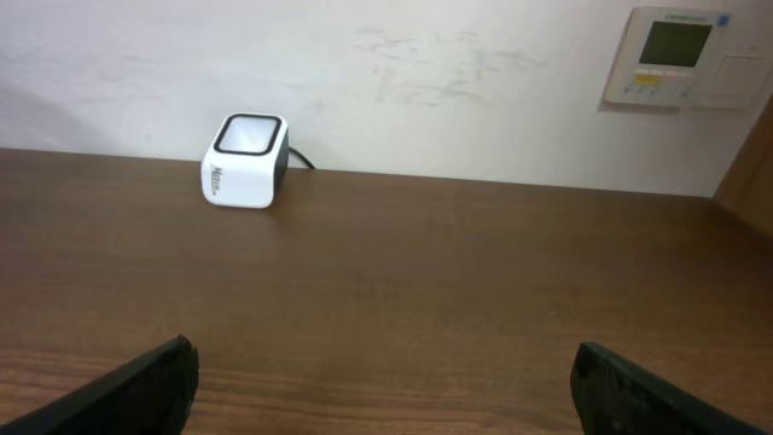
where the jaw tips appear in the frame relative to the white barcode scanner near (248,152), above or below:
below
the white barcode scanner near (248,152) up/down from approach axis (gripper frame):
60 millimetres down
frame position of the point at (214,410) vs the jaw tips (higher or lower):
lower
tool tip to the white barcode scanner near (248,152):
445 millimetres
